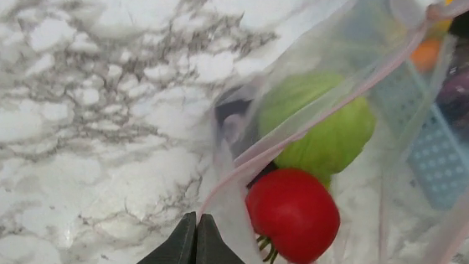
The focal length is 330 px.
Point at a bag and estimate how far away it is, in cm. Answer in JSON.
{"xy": [407, 227], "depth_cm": 40.5}
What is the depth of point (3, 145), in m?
0.382
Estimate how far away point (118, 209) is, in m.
0.380
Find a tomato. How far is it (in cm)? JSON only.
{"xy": [293, 212], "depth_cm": 24.7}
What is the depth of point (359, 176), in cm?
41.1
